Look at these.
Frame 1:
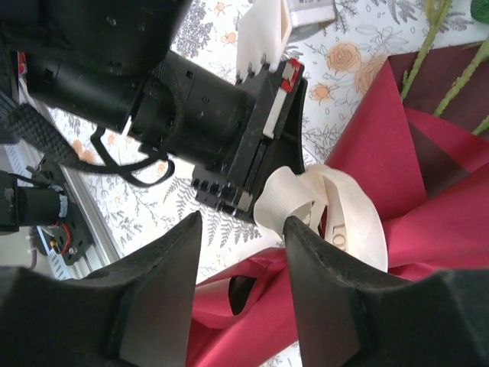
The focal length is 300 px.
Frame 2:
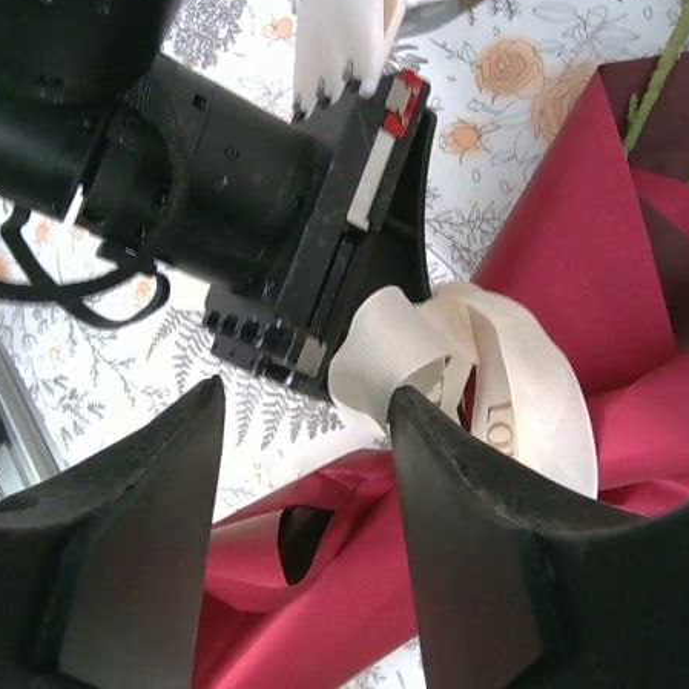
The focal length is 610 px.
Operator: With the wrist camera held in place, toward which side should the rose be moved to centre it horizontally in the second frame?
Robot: Left.
